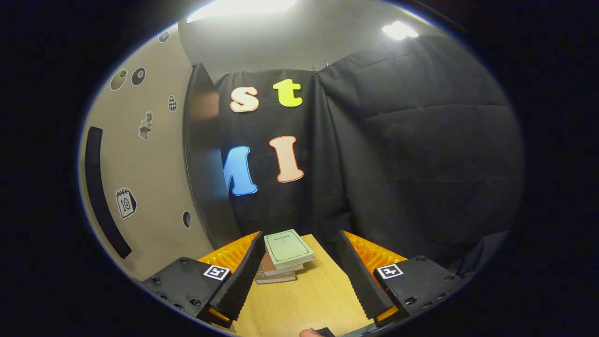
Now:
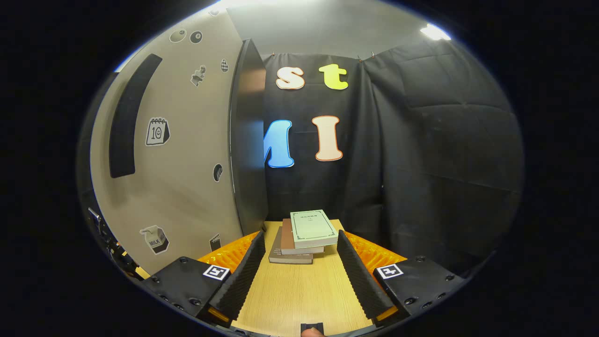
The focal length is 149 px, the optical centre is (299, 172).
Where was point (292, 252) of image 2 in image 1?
[275, 272]
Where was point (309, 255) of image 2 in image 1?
[291, 273]
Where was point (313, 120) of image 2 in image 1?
[271, 142]
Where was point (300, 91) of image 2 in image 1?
[255, 113]
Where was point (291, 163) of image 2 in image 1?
[254, 189]
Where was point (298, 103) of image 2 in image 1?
[254, 126]
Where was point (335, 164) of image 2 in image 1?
[297, 184]
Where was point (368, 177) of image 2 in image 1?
[332, 190]
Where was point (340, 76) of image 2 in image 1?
[295, 91]
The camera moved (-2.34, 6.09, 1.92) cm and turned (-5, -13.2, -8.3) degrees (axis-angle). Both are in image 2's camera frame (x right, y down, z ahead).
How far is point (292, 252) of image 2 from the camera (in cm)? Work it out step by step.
Same point in image 1: (275, 272)
Lens distortion: too large to triangulate
Depth by eye ≈ 50.7 cm
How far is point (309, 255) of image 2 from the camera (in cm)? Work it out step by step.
Same point in image 1: (291, 273)
Lens distortion: too large to triangulate
Depth by eye ≈ 50.3 cm
